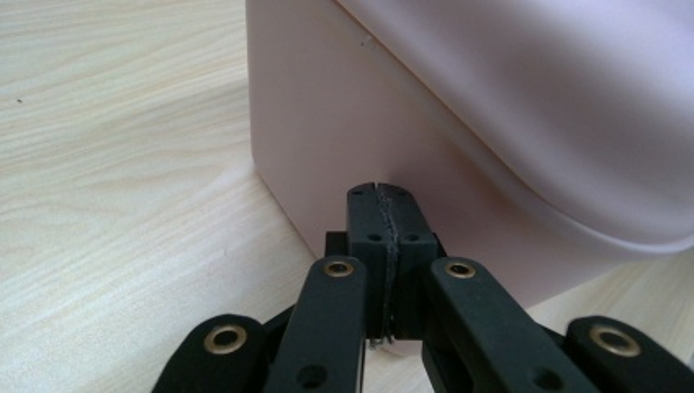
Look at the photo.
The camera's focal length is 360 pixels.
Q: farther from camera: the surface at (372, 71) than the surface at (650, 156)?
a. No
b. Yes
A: b. Yes
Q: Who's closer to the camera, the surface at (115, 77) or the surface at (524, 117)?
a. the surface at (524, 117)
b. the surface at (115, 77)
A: a. the surface at (524, 117)
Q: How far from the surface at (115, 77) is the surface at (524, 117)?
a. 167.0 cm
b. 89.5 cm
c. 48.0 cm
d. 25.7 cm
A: d. 25.7 cm
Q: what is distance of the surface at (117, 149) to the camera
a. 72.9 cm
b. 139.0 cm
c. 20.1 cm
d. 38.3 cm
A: c. 20.1 cm
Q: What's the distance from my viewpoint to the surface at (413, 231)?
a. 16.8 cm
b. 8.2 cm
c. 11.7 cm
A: b. 8.2 cm
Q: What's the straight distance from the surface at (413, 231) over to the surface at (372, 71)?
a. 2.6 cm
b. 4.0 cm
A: b. 4.0 cm
